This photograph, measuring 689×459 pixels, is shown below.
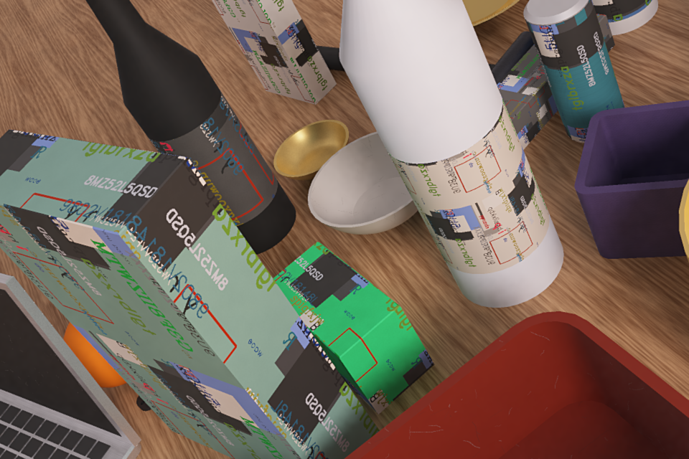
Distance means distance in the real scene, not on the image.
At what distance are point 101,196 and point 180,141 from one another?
0.299 m

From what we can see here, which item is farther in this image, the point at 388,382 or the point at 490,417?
the point at 388,382

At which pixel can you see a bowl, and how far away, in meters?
(310,149), 1.003 meters

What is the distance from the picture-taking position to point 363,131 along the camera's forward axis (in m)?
0.995

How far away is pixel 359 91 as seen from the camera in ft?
2.102

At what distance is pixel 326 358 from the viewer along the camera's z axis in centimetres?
64.7

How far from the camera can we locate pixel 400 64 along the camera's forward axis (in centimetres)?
60.4

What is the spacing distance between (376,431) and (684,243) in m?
0.257

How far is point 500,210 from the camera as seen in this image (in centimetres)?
68.8

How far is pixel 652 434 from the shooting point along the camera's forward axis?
60.3cm

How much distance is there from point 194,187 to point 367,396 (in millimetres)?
247

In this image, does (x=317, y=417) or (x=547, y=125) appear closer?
(x=317, y=417)

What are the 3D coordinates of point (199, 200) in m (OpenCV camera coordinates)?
(-0.081, -0.016, 0.546)

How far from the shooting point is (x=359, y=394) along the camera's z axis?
0.739 metres

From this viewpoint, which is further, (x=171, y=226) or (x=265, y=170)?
(x=265, y=170)

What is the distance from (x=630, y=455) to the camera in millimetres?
616

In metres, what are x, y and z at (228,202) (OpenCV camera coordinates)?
(-0.105, -0.024, 0.883)

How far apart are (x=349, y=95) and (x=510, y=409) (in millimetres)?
503

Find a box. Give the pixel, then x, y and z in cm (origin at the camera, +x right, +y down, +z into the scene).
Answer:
(355, 326), at (0.8, 7.0, 69.9)
